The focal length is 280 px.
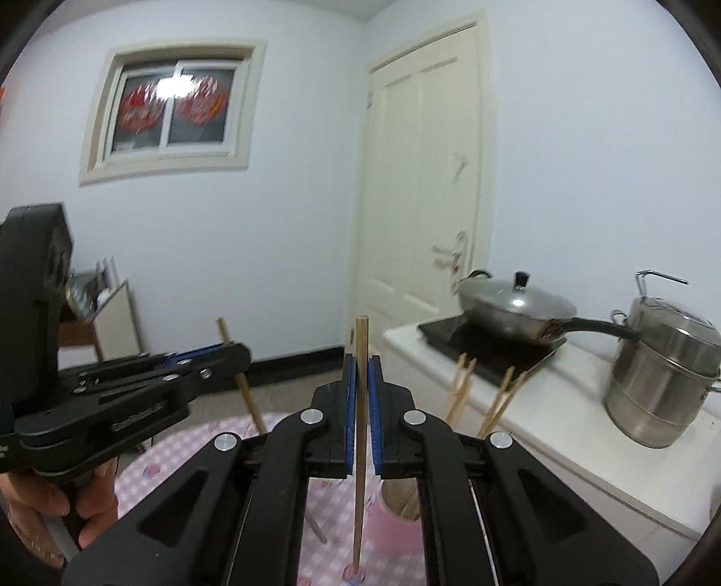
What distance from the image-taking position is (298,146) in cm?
141.7

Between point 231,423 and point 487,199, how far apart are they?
1.013m

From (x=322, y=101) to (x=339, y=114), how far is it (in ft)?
0.460

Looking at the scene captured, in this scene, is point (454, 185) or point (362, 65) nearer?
point (454, 185)

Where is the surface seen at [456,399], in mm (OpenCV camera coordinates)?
(102, 110, 265)

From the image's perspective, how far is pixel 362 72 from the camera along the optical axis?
4.599ft

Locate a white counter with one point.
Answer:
(586, 433)

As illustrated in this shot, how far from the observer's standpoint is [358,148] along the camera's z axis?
5.181 ft

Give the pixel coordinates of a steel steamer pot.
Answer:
[663,383]

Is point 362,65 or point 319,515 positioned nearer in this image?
point 319,515

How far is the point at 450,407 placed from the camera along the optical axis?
264 mm

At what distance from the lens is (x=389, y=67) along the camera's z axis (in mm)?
1219

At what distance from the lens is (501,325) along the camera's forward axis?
52.4 cm

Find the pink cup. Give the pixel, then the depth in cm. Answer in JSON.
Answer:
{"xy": [399, 523], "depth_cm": 19.0}

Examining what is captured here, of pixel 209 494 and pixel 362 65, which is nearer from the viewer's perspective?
pixel 209 494

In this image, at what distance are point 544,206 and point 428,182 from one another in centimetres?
56.0

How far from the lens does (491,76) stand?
2.403ft

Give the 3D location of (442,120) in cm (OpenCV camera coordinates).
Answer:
(36.3, -75.4, 100.3)

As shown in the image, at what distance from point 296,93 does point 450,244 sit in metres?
1.240

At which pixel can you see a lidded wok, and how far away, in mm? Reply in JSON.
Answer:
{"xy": [514, 307], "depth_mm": 510}

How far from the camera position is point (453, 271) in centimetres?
108.2
